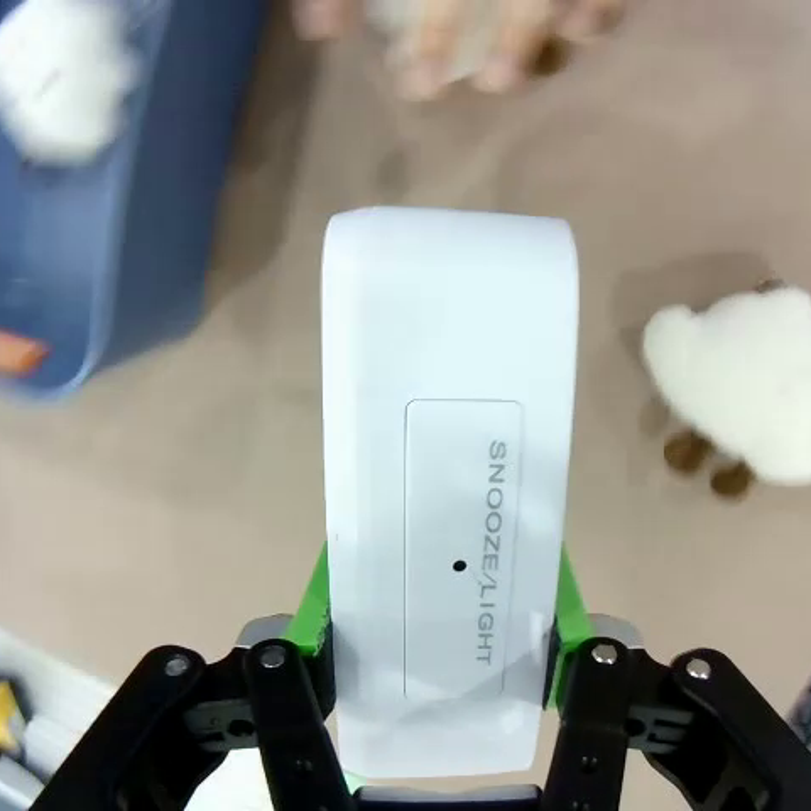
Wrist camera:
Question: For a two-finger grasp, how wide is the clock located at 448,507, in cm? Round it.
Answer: That'd be about 4 cm.

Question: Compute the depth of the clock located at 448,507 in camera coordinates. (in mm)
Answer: Roughly 110 mm.

